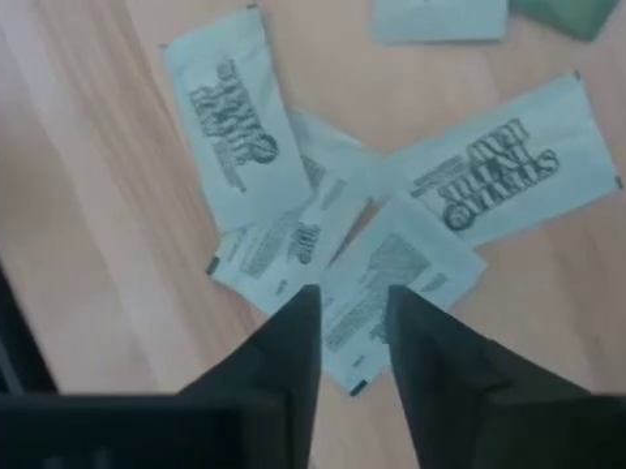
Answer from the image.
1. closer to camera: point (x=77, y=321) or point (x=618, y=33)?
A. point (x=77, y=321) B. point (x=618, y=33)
B. point (x=618, y=33)
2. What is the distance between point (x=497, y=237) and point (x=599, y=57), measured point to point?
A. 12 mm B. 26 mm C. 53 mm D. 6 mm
C. 53 mm
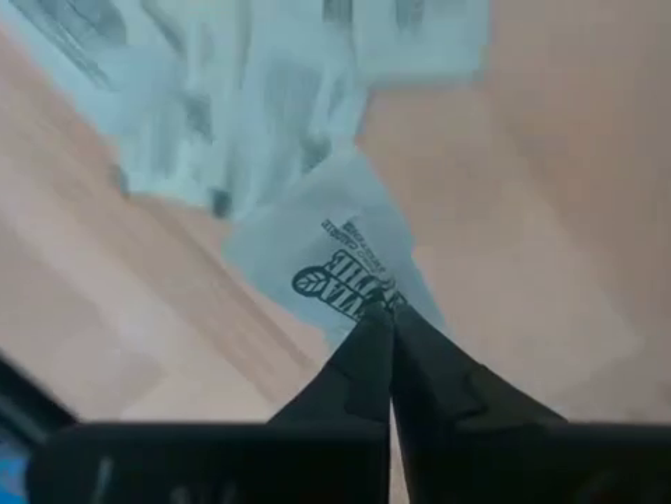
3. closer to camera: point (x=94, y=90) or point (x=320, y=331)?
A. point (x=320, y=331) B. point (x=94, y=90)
B. point (x=94, y=90)
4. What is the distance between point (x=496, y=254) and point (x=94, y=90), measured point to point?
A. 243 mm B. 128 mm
B. 128 mm
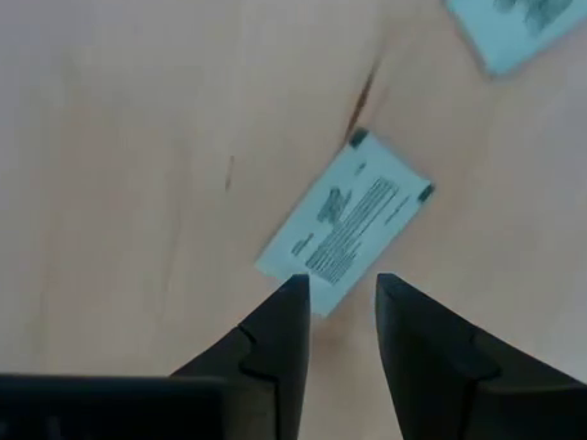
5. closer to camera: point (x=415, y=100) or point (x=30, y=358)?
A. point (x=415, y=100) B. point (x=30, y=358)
A. point (x=415, y=100)
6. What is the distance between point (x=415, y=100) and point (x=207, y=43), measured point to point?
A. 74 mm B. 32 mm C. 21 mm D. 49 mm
A. 74 mm
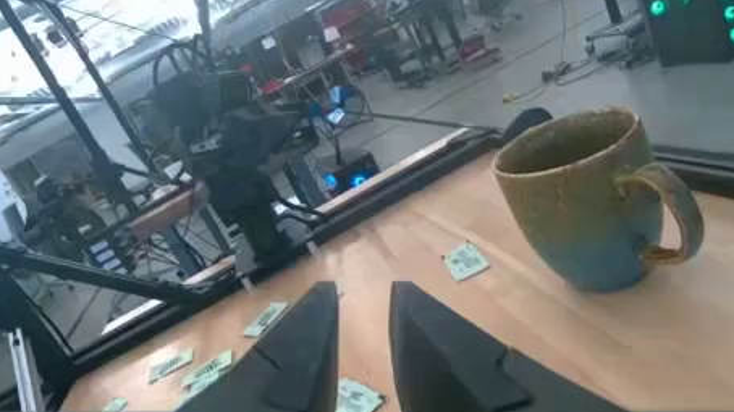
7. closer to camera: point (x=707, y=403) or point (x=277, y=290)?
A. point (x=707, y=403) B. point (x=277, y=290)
A. point (x=707, y=403)
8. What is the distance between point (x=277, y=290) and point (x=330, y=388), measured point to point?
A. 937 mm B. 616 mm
B. 616 mm
